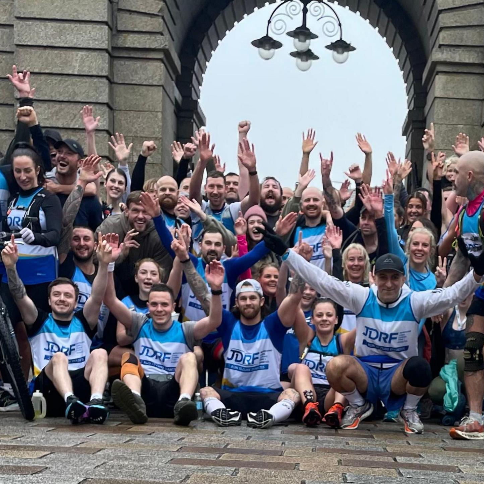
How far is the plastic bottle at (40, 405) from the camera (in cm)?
690.6
